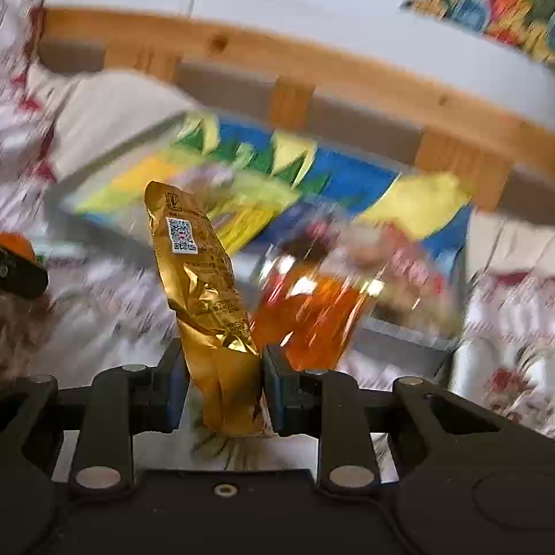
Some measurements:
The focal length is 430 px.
If you measured the crinkled gold packet with a tape, what would you get along its longest side? About 0.090m.
Work out how far the crinkled gold packet is from the camera's viewpoint. About 0.140m.
